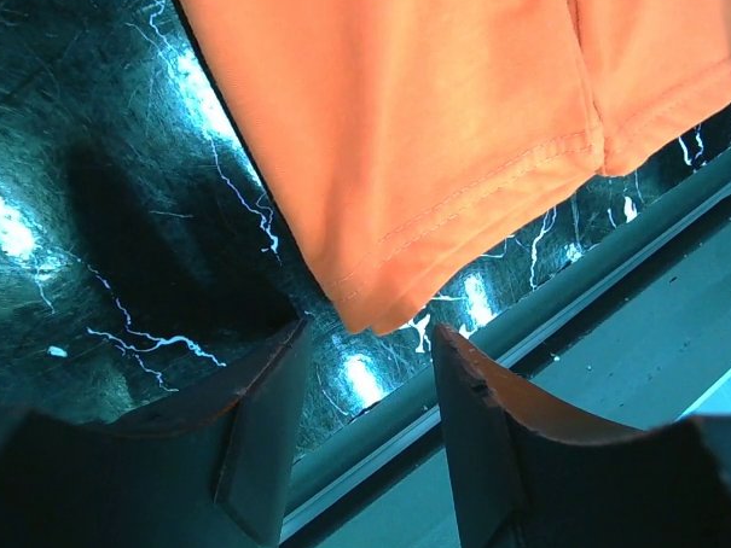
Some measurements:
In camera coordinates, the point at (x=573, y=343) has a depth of 22 cm.
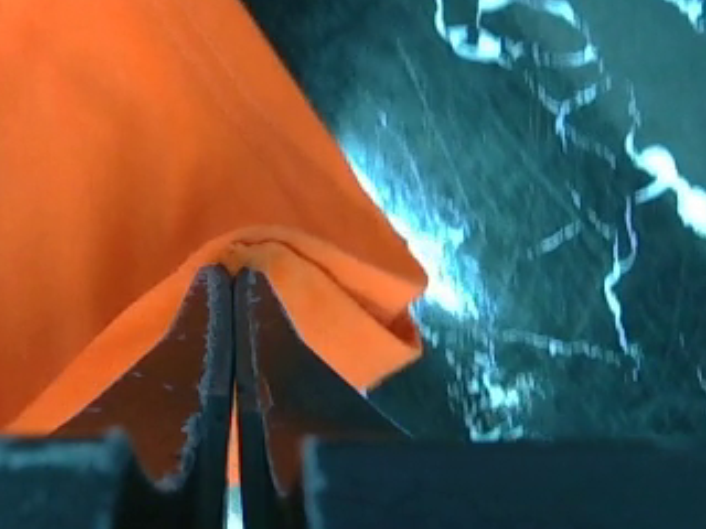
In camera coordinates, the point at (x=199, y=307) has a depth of 12 cm.
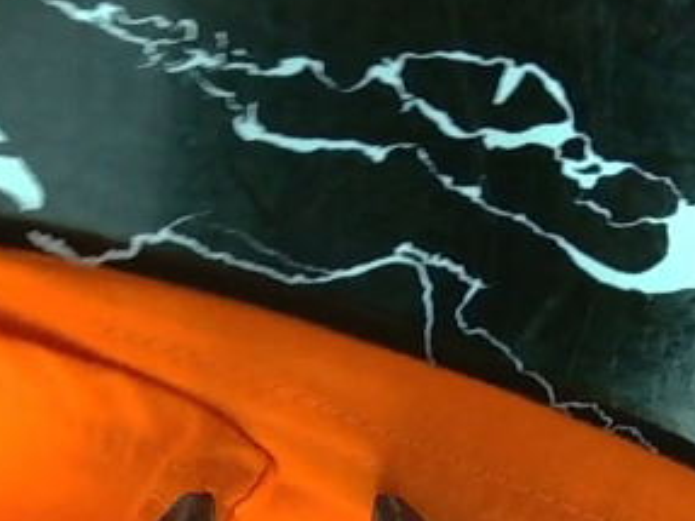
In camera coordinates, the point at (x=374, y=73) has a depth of 13 cm.
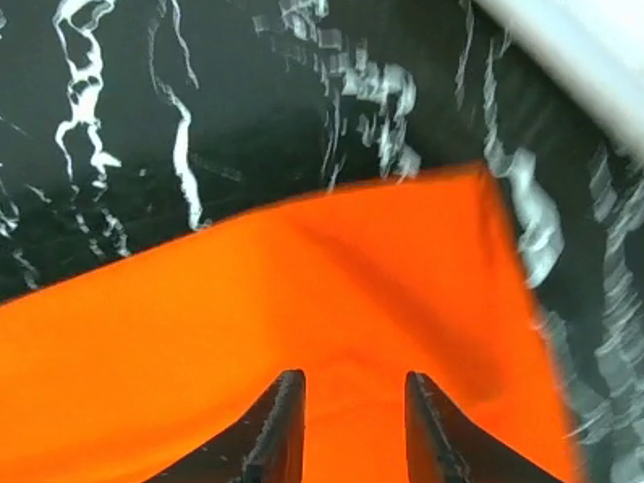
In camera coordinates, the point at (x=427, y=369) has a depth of 26 cm.
